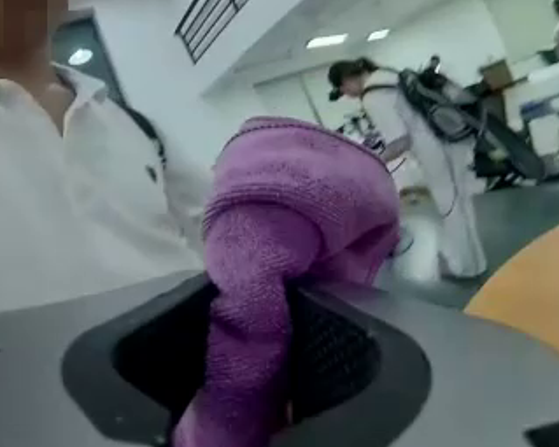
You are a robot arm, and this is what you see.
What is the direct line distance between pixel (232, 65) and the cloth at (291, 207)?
Approx. 385.5 cm.
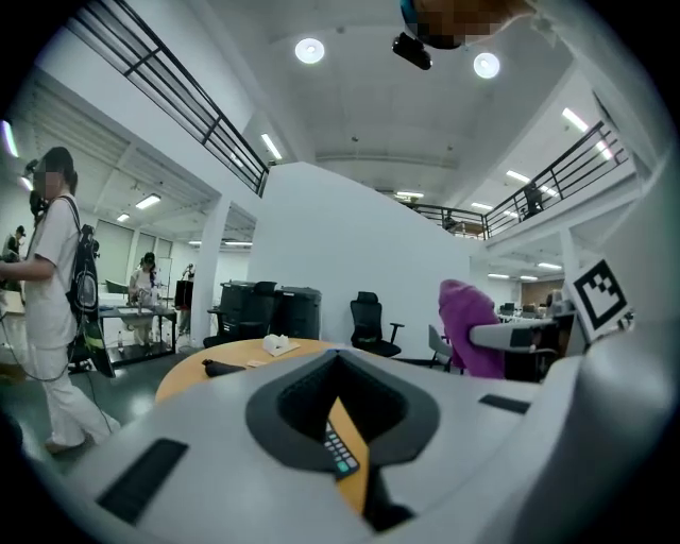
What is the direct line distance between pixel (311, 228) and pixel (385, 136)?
Approx. 435.3 cm.
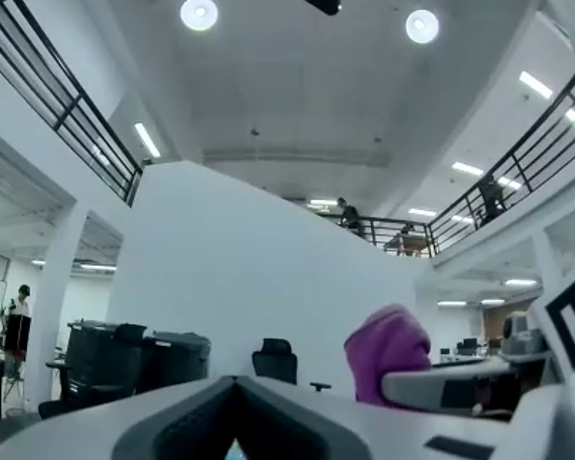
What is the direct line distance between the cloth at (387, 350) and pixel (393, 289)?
Approx. 287.6 cm.
